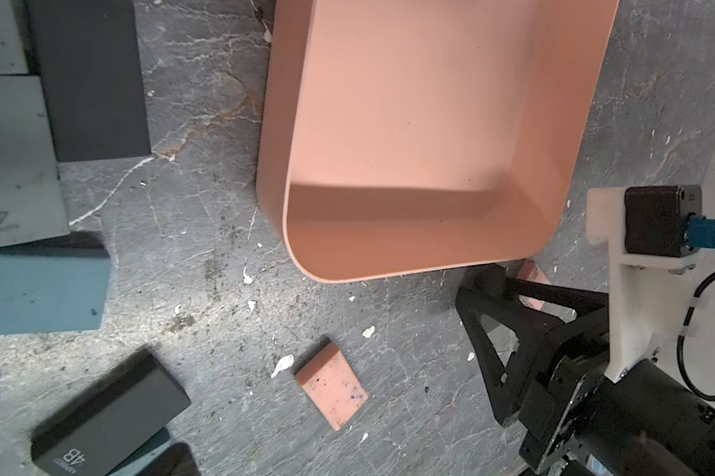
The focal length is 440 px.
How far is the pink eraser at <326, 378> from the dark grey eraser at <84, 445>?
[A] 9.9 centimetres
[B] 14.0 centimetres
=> A
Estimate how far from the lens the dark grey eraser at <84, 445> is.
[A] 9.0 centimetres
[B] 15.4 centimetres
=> B
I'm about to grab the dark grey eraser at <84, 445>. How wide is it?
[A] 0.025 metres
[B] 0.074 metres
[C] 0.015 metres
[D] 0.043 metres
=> A
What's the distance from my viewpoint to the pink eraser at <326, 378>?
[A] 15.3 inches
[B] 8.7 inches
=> B
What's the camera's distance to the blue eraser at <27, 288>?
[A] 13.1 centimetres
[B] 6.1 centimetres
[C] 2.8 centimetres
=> A
